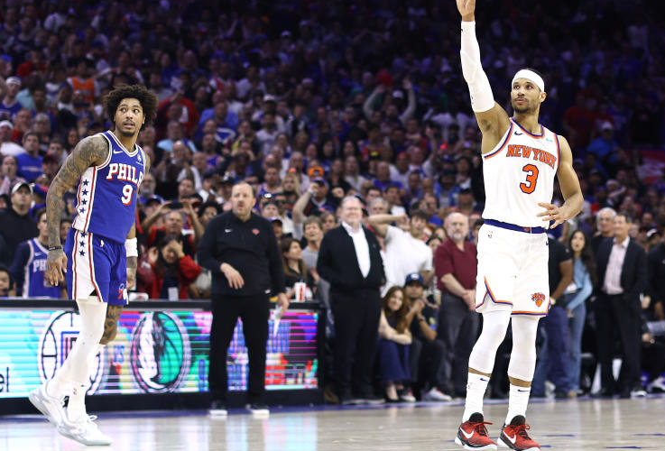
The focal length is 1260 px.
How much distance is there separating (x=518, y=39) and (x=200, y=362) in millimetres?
15275

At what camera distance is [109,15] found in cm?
2126

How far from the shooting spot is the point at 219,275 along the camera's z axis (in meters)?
13.3

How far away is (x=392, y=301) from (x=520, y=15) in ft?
45.6

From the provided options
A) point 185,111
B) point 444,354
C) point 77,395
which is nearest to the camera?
point 77,395

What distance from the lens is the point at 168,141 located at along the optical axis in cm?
1827

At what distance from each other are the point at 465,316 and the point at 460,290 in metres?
0.53

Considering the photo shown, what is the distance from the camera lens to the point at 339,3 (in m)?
25.7

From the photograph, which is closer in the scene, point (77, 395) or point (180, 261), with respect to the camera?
point (77, 395)

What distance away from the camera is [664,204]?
2169 centimetres

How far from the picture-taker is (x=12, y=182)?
15311mm

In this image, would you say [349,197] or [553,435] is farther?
[349,197]

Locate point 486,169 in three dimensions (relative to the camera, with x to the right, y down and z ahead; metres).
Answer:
(1.05, -0.38, 8.53)

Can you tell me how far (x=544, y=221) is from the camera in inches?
331

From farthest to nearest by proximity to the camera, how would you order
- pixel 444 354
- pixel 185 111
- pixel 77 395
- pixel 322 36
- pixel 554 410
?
pixel 322 36 > pixel 185 111 > pixel 444 354 > pixel 554 410 > pixel 77 395

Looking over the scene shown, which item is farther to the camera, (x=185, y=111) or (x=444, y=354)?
(x=185, y=111)

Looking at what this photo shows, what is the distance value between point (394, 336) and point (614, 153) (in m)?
9.60

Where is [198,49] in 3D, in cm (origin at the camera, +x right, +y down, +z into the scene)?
(-234, -308, 2198)

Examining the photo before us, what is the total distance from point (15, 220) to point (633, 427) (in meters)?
7.21

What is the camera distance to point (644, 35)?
2880cm

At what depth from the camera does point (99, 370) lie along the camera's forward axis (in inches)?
524

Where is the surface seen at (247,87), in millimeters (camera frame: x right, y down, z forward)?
(-1414, -2294, 21005)

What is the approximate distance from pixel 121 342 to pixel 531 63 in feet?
50.4
